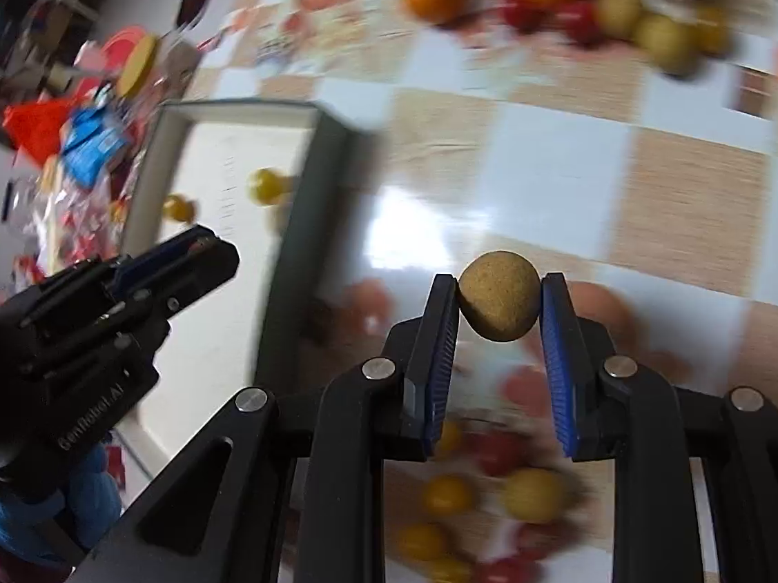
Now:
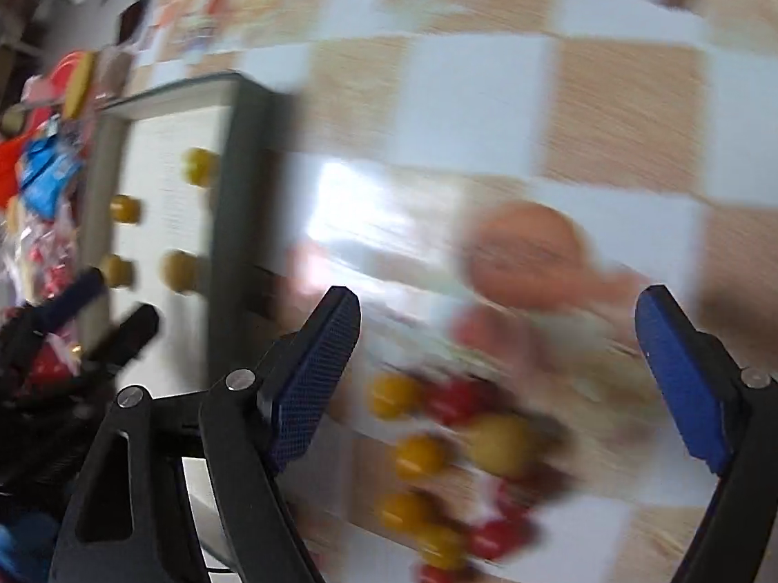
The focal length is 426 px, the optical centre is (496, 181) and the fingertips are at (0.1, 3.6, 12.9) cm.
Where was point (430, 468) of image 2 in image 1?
[457, 506]
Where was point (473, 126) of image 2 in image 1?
[550, 201]
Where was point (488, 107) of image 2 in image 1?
[566, 186]
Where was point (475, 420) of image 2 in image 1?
[510, 470]
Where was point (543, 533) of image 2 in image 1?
[549, 576]
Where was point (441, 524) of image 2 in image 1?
[456, 557]
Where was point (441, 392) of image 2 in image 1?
[485, 442]
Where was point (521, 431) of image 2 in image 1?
[552, 485]
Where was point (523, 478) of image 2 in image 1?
[544, 524]
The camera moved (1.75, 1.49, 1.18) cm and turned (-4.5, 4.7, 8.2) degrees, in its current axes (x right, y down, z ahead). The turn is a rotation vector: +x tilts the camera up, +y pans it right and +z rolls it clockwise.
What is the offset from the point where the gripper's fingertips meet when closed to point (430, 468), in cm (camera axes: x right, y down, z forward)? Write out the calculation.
In image 1: (457, 506)
Lens distortion: too large to triangulate
Depth ≈ 14.0 cm
Right of the camera ≈ -2.6 cm
Down from the camera ≈ 11.4 cm
Offset = (right, down, depth) − fingertips = (-2.6, 11.4, 14.0) − (0.1, 3.6, 12.9) = (-2.7, 7.8, 1.1) cm
If I closed now, would that point be between the fingertips? no
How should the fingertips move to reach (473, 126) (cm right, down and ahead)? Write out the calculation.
In image 1: (550, 201)
Lens distortion: small
Corrected for the turn = (550, 201) rotated by (4.5, -4.7, -8.2) degrees = (515, 162)
Parallax in x = 515 − 473 = 42 px
Pixels from centre = 515 − 496 = 19 px
Depth = (focal length × move right − pixels from centre × move ahead) / parallax = (426 × 1.75 − 19 × 1.18) / 42 = (745.5 − 22.42) / 42 = 723.08 / 42 = 17.2 cm
Right of the camera = (x − centre x) × depth / focal length = (473 − 496) × 17.2 / 426 = -0.9 cm
Down from the camera = (y − centre y) × depth / focal length = (126 − 181) × 17.2 / 426 = -2.2 cm
Offset = (right, down, depth) − fingertips = (-0.9, -2.2, 17.2) − (0.1, 3.6, 12.9) = (-1.0, -5.8, 4.3) cm
If I closed now, would that point be between the fingertips? no
